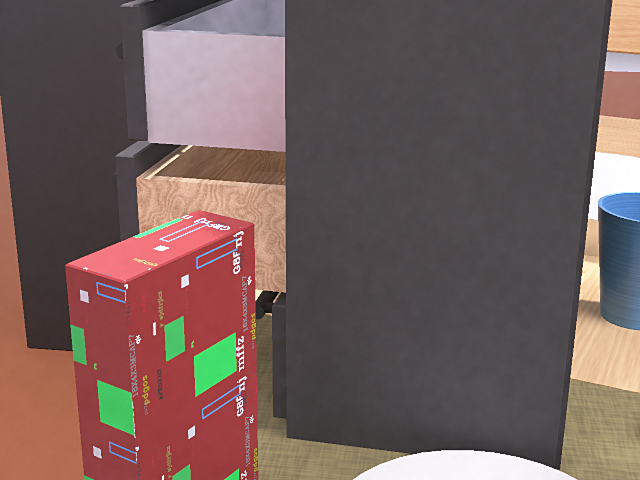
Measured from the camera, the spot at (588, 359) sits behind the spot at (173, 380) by 265mm.
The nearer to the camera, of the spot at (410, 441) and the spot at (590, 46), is the spot at (590, 46).
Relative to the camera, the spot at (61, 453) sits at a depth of 1729mm.
